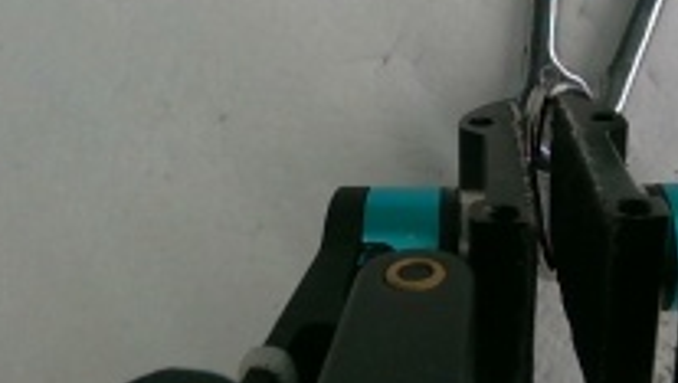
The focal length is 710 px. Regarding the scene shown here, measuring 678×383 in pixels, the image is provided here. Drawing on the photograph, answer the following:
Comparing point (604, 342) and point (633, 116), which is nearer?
point (604, 342)

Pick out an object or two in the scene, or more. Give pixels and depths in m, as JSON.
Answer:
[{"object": "small silver carabiner", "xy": [653, 8], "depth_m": 0.112}]

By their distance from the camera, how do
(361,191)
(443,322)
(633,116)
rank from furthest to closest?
(633,116), (361,191), (443,322)

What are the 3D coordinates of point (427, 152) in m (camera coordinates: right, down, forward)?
(0.015, -0.007, 0.116)

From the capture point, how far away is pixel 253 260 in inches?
4.65

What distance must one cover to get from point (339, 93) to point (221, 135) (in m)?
0.02

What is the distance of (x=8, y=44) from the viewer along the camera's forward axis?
0.12 metres

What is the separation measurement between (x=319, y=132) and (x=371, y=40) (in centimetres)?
1.7

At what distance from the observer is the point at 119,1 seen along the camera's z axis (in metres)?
0.12

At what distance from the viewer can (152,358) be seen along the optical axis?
0.12 meters

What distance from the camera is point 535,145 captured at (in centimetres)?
9.6

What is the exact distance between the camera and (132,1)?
119 millimetres

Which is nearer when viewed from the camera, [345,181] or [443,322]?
[443,322]

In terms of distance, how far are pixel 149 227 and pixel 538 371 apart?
0.07m

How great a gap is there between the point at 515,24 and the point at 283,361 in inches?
2.83

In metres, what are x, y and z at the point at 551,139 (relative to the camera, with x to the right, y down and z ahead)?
(0.029, -0.007, 0.094)

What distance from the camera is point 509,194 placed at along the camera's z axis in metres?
0.08

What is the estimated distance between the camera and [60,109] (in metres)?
0.12
